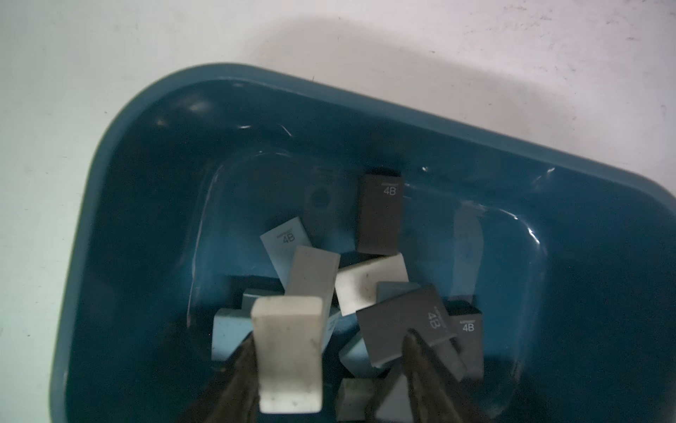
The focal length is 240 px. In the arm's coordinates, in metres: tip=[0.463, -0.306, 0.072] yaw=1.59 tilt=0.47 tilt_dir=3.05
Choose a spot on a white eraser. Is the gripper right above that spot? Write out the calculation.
White eraser: pixel (288, 351)
Where the gripper would land: (330, 296)
Gap right in the picture ≈ -0.016 m
Gap up in the picture ≈ 0.006 m (measured in the arm's xy plane; from this camera angle, the point appears below the landing spot)
Picture right, in the arm's axes = (cos(yaw), sin(yaw)) = (cos(1.59), sin(1.59)) = (-0.019, 1.000)
Picture up, in the arm's axes = (-sin(yaw), cos(yaw)) = (-1.000, -0.019)
Move = gap right * picture right + gap up * picture up = -0.016 * (-0.019, 1.000) + 0.006 * (-1.000, -0.019) = (-0.006, -0.016) m
Goal = tip + move = (0.463, -0.306) + (-0.006, -0.016) = (0.457, -0.322) m
Distance to move = sqrt((-0.006)^2 + (-0.016)^2) = 0.017 m
Lined up (within 0.02 m)? 0.017 < 0.02, so yes
